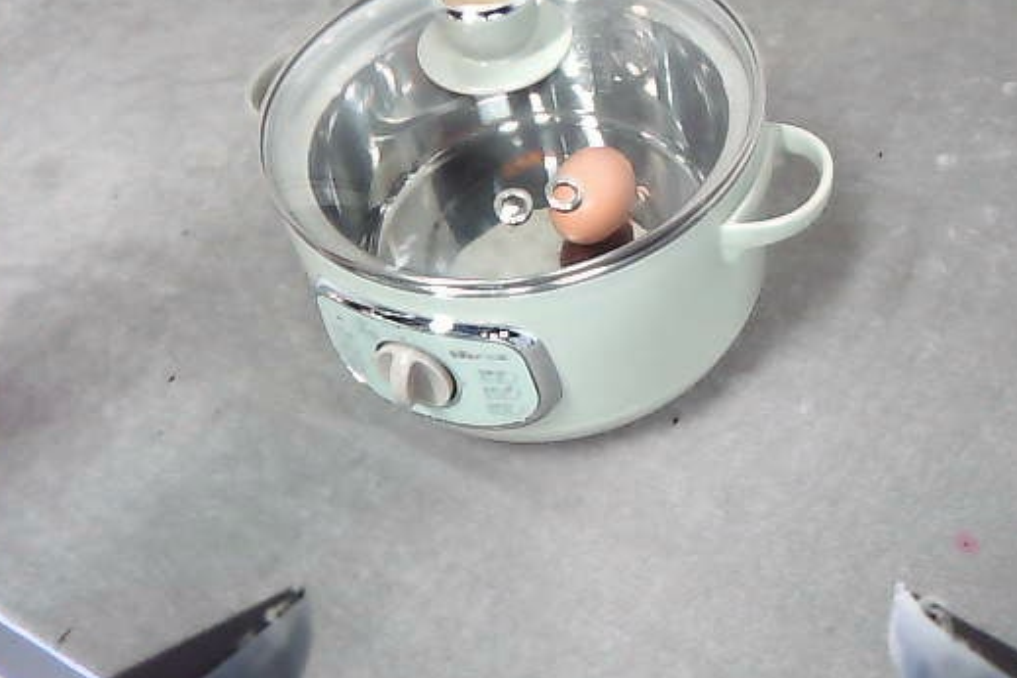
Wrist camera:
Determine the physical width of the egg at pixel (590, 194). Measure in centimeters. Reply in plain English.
To fit around the egg at pixel (590, 194), the fingers should spread 4.7cm.
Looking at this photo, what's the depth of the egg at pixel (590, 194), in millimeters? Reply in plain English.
The camera sees the egg at pixel (590, 194) at a depth of 427mm.
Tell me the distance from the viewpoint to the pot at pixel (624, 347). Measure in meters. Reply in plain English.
From the lens, the pot at pixel (624, 347) is about 0.402m away.
